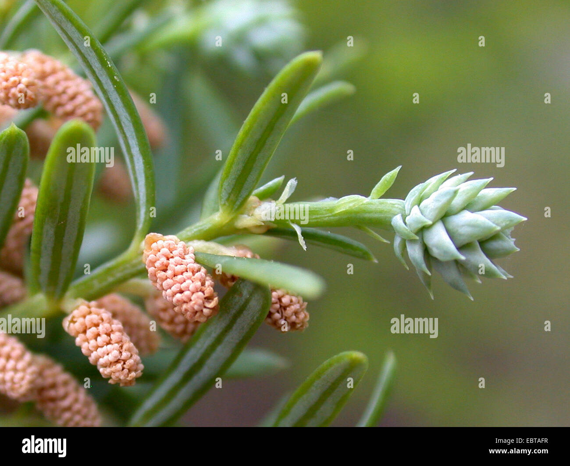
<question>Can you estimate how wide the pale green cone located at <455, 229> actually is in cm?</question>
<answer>0.9</answer>
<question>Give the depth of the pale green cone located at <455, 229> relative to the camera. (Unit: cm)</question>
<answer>6.6</answer>
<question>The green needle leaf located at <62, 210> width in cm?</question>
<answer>0.4</answer>
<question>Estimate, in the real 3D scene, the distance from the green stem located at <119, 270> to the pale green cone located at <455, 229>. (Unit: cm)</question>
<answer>3.0</answer>
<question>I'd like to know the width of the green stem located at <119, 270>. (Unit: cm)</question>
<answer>0.2</answer>
